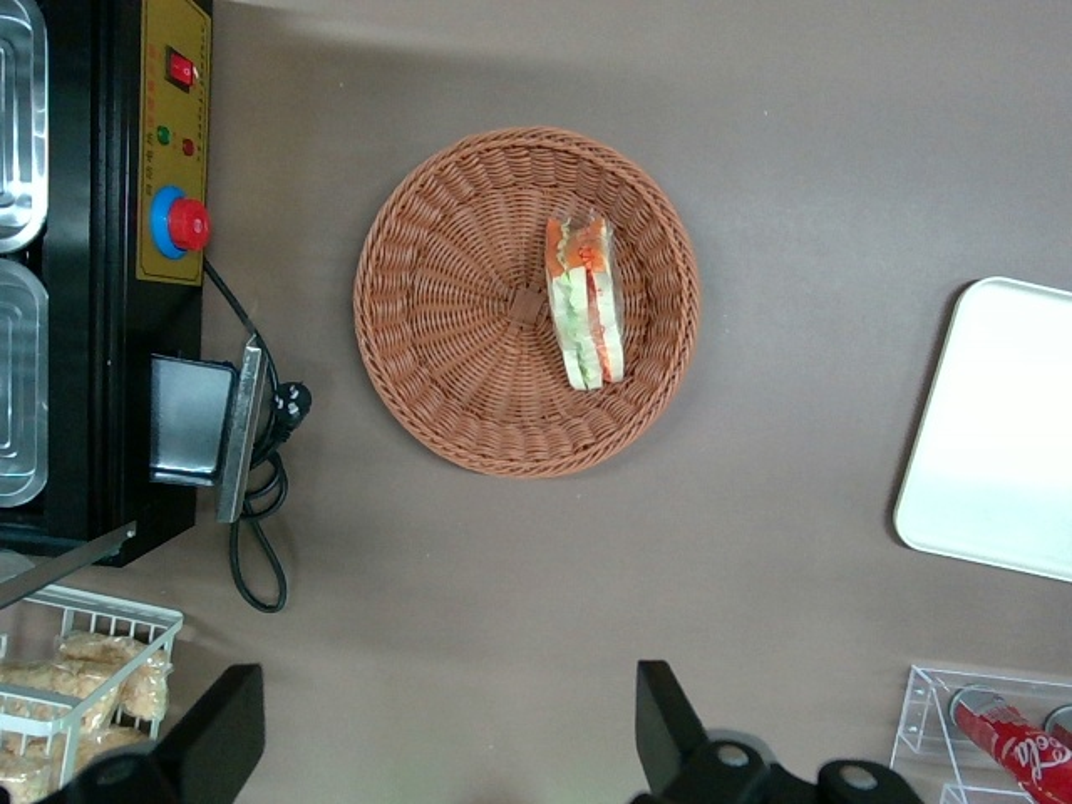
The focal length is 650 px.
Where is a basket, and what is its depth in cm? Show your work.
Pixel: (453, 317)
Edges: (526, 128), (526, 476)
Size in the image = 476 − 128 = 348 px
Real size ≈ 29.1 cm
Distance from the camera = focal length × real size / size in the image = 650 × 29.1 / 348 = 54.4 cm
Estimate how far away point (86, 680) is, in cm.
56.6
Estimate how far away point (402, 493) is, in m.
0.62
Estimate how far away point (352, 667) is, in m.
0.64
